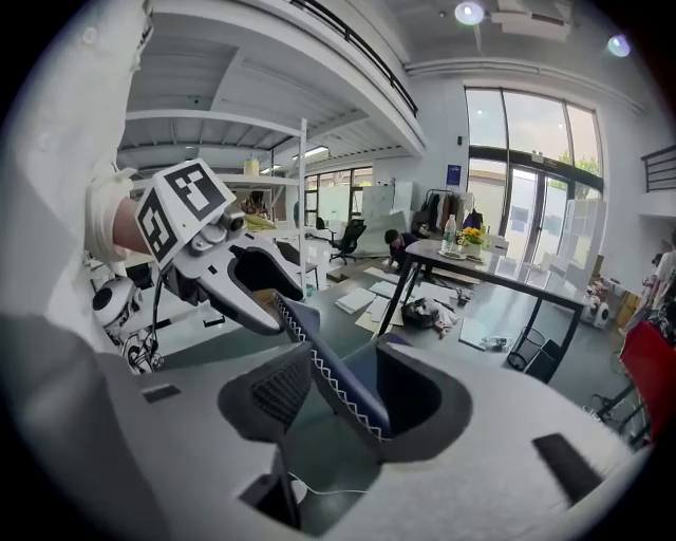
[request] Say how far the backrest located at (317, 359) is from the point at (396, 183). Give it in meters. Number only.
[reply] 4.190
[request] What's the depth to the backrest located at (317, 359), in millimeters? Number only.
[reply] 127
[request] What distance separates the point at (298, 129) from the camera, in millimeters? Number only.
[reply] 2719
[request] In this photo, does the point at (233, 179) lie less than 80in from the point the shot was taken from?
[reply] Yep
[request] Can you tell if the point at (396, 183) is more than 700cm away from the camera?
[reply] Nope
